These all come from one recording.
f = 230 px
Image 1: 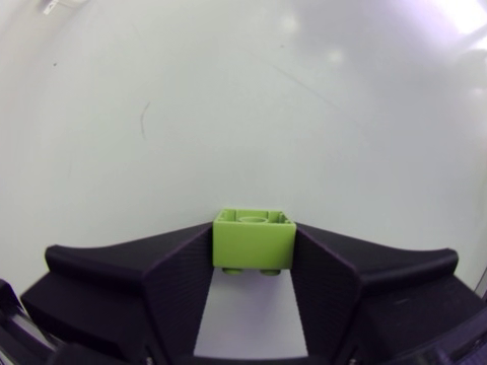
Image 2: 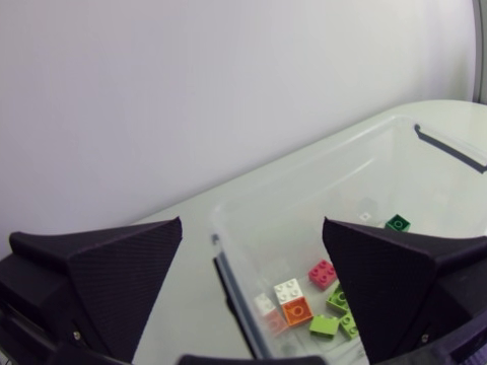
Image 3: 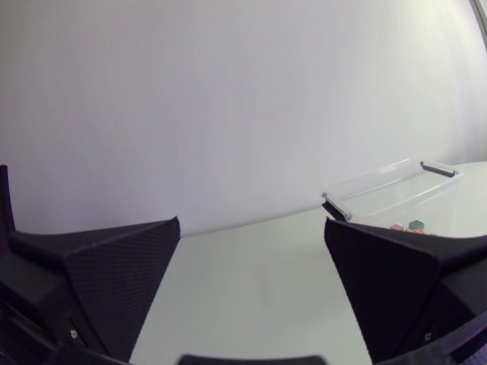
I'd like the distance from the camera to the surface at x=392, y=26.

609 mm

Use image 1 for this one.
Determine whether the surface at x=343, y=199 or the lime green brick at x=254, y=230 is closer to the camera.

the lime green brick at x=254, y=230

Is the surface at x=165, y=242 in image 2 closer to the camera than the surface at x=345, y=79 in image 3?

yes

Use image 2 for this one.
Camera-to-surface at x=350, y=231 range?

80 mm

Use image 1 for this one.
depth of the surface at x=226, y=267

88 mm

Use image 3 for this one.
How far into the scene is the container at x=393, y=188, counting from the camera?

739 mm

